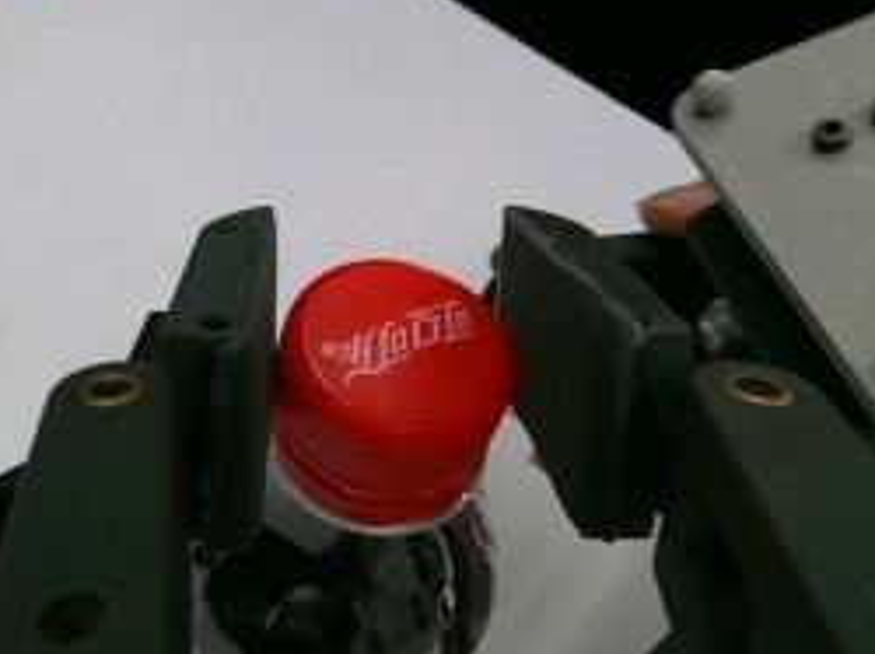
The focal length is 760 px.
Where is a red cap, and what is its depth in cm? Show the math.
Pixel: (393, 375)
Edges: (281, 351), (487, 438)
Apparent size = √((487 - 281)² + (438 - 351)²) = 224 px
Physical size ≈ 2.8 cm
Distance from the camera = focal length · physical size / apparent size = 760 · 2.8 / 224 = 9.5 cm
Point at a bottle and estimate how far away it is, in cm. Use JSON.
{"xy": [348, 603], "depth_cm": 12.1}
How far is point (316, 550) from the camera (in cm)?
12.2
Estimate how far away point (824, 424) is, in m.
0.067
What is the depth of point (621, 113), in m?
0.490
